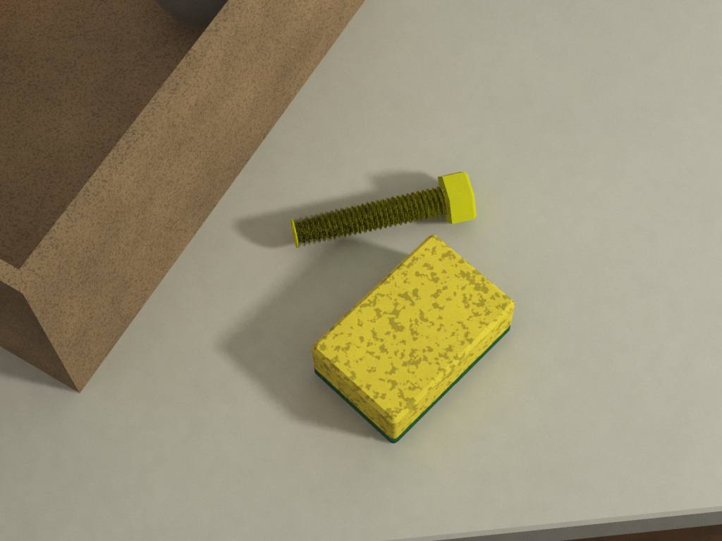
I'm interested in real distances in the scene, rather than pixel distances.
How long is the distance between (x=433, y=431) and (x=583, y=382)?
0.079m

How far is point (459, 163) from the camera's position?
2.431 ft

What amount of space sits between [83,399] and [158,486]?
6.0cm

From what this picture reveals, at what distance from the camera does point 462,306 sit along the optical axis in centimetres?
66.9

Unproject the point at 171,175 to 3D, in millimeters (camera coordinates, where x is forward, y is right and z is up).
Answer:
(660, -91, 45)

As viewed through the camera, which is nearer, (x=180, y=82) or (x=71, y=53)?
(x=180, y=82)

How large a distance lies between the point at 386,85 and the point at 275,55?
0.082 metres

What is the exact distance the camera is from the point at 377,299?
0.672 meters

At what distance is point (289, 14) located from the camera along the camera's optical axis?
69.6 cm

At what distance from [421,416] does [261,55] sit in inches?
7.73

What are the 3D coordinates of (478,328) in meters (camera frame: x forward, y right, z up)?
(0.664, 0.056, -0.028)

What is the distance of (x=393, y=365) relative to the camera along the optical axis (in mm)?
657

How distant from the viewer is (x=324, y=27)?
750 millimetres

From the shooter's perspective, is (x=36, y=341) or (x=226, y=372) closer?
(x=36, y=341)

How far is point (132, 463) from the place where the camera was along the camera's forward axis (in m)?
0.672

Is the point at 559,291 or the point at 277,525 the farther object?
the point at 559,291

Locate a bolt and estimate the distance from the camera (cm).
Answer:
[392, 211], 70.7 cm

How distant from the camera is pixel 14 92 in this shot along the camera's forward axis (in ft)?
2.497
